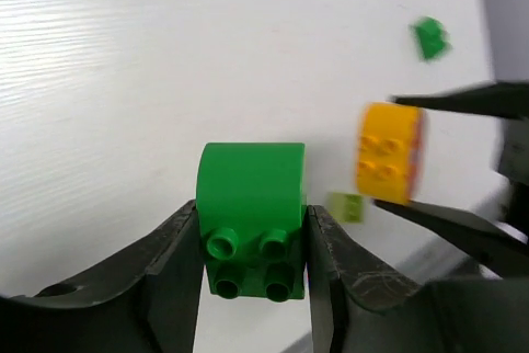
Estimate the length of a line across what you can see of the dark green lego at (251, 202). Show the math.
Physical size: about 5.0 cm
Edges: (251, 144), (251, 295)
Size in the image = 295 - 144 = 151 px
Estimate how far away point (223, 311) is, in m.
0.379
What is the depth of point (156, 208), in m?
0.340
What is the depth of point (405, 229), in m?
0.534
